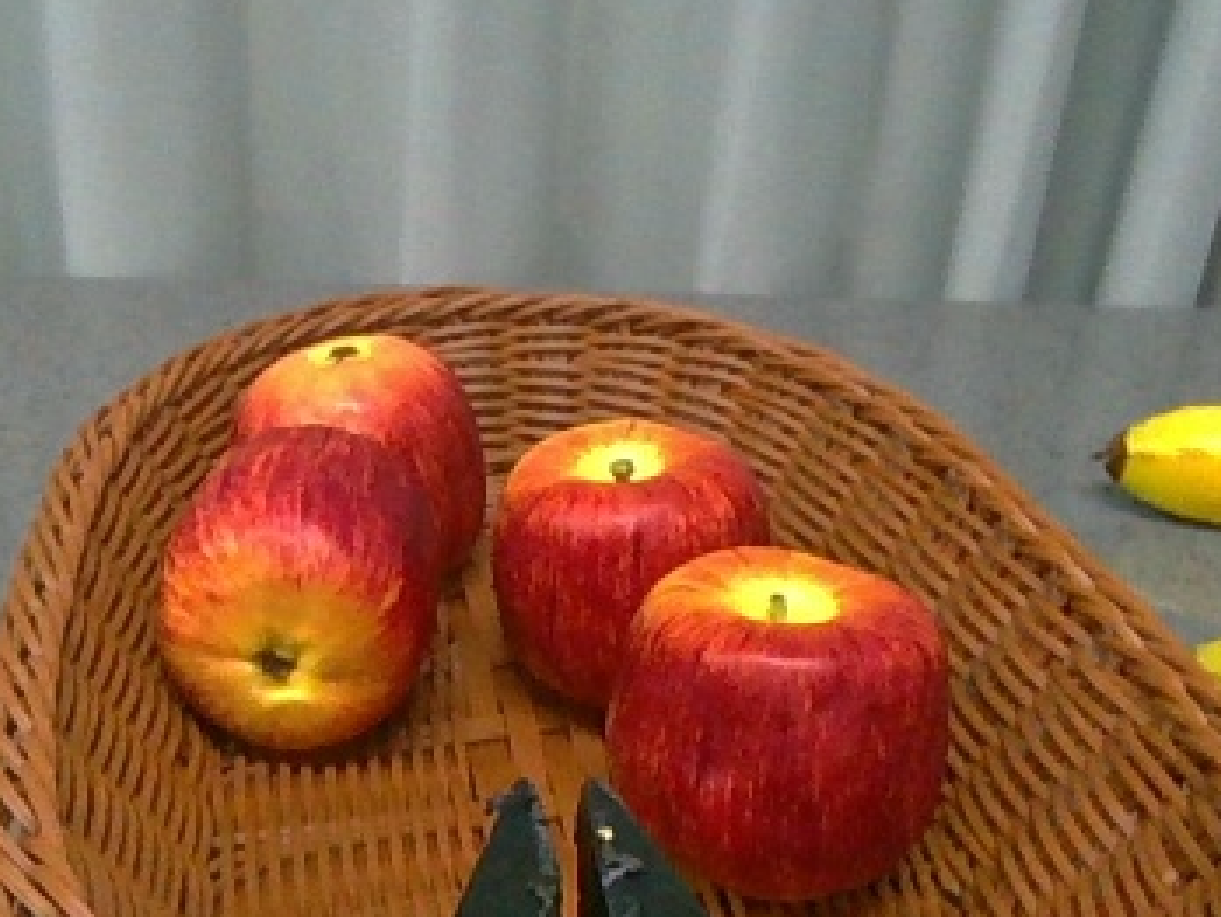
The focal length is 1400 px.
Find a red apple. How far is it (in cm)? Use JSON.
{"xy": [302, 558], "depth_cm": 30.4}
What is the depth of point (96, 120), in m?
0.64
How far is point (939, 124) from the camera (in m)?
0.65
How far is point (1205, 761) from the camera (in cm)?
25.7
